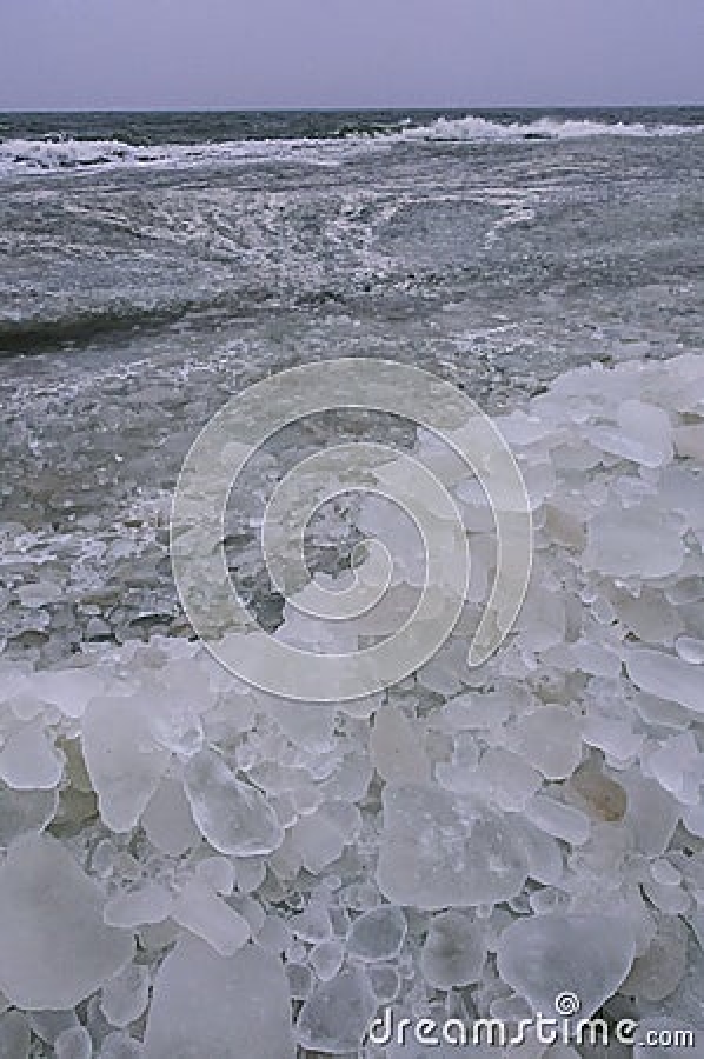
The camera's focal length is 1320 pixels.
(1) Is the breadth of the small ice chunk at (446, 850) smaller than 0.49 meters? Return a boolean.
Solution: true
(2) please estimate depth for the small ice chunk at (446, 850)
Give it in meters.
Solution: It's roughly 2.060 meters from the lens.
